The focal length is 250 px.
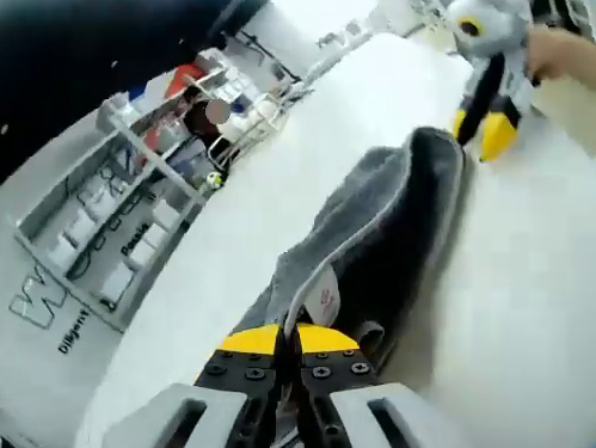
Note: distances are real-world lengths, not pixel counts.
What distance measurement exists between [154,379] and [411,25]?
5.908 metres

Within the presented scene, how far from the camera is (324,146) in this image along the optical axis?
1.880 ft

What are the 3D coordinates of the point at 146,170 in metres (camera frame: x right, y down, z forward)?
(-1.514, -0.528, 2.169)

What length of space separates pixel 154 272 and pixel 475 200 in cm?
274.3

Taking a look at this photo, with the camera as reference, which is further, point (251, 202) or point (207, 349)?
point (251, 202)

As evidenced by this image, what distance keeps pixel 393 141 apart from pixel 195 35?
5208 millimetres

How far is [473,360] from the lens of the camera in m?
0.118

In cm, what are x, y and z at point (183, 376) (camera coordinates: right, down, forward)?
(-17.5, 24.2, 31.4)

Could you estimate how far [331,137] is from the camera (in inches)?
22.69

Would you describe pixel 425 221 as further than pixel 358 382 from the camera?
Yes

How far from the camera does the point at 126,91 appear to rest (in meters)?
2.911

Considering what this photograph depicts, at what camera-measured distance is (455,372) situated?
0.121m

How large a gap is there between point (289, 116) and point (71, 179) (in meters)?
2.137

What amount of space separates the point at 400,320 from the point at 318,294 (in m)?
0.092

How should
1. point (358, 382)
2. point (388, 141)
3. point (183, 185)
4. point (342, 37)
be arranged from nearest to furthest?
1. point (358, 382)
2. point (388, 141)
3. point (183, 185)
4. point (342, 37)

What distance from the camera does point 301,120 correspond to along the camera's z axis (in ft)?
3.257

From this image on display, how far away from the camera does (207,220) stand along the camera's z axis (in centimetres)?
94.0

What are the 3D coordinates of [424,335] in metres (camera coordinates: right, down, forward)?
(0.094, 0.082, 0.158)

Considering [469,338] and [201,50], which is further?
[201,50]

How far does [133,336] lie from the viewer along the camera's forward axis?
0.643m

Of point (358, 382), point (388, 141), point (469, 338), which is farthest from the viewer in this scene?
point (388, 141)

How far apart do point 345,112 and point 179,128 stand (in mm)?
2752

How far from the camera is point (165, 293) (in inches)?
27.11
